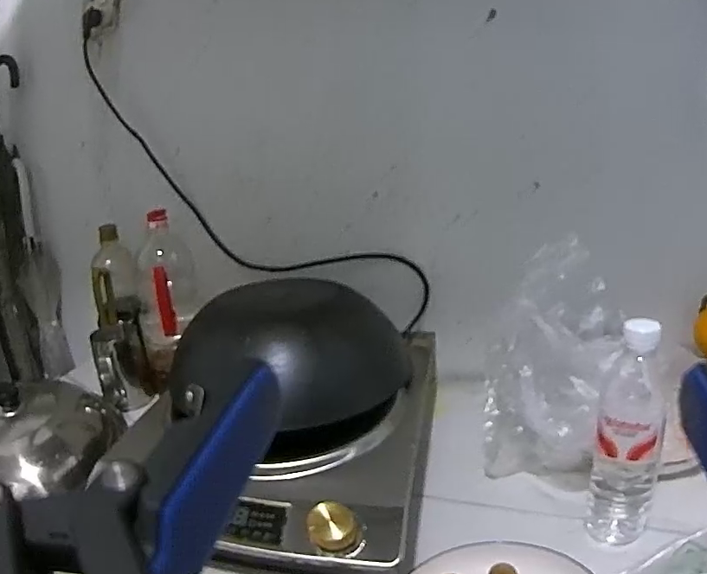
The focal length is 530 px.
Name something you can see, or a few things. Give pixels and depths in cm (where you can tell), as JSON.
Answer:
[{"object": "water bottle", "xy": [626, 436]}, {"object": "black wok", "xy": [298, 358], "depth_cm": 55.6}, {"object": "steel lid", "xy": [21, 436]}, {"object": "induction cooker", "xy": [341, 496], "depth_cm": 45.7}]

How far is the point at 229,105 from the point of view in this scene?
2.532 feet

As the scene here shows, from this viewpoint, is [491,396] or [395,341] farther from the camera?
[395,341]

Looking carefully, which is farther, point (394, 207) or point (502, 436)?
point (394, 207)

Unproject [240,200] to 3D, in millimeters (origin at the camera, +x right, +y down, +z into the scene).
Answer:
(-180, -131, 812)

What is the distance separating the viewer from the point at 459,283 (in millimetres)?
761

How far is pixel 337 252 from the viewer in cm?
79.5

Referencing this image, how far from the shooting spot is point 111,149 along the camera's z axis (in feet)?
2.798

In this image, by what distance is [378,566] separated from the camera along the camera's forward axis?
38.8 centimetres

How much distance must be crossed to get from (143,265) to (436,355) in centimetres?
45.6

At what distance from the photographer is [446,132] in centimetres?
70.0

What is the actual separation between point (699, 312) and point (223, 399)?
73.2 centimetres

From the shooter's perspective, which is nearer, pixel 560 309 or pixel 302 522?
pixel 302 522

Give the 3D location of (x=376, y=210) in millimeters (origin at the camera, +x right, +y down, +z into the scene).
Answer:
(33, -110, 760)

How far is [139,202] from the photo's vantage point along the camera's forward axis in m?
0.866

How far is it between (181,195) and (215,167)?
8.4 cm

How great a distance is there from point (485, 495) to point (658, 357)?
0.254 m

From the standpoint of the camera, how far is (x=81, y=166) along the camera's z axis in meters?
0.881
